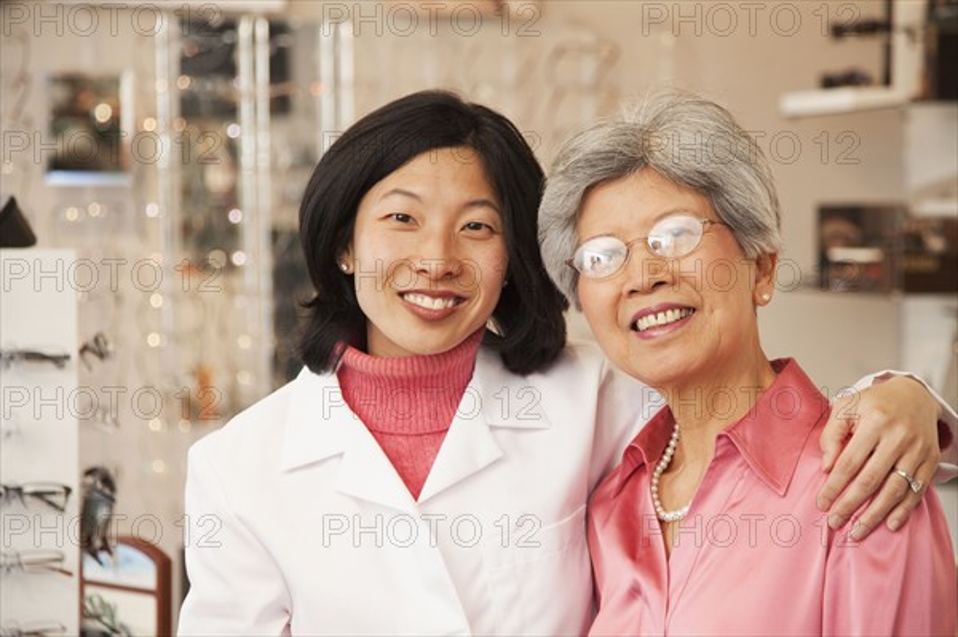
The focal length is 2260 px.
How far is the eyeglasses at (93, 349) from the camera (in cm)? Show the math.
Endpoints: (81, 360), (109, 339)
Real size ≈ 3.5 cm
Apparent size = √((109 - 81)² + (360 - 339)²) = 35 px
Distance = focal length · real size / apparent size = 2260 · 3.5 / 35 = 226.0 cm
